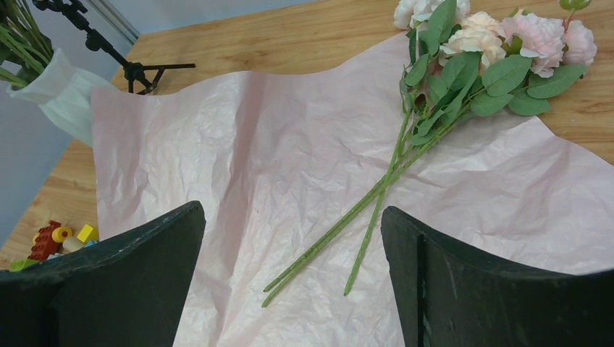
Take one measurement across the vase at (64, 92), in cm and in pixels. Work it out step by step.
Actual span ~ 6.6 cm
Edges: (48, 118), (80, 68)
Span in pixels = sqrt((80 - 48)**2 + (118 - 68)**2) = 59 px
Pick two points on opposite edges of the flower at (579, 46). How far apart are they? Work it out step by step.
Actual span ~ 4.6 cm
Edges: (579, 20), (579, 63)
Span in pixels = 63 - 20 = 43 px
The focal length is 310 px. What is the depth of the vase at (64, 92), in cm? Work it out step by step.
Depth = focal length * actual span / span in pixels = 310 * 6.6 / 59 = 34.7 cm
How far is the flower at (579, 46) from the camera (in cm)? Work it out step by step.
Depth = focal length * actual span / span in pixels = 310 * 4.6 / 43 = 33.2 cm
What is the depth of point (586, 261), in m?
0.251
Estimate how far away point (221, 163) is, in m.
0.383
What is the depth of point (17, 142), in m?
0.665
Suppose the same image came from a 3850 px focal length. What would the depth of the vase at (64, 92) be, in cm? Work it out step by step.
Depth = focal length * actual span / span in pixels = 3850 * 6.6 / 59 = 430.7 cm
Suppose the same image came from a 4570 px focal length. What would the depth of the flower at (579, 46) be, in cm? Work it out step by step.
Depth = focal length * actual span / span in pixels = 4570 * 4.6 / 43 = 488.9 cm
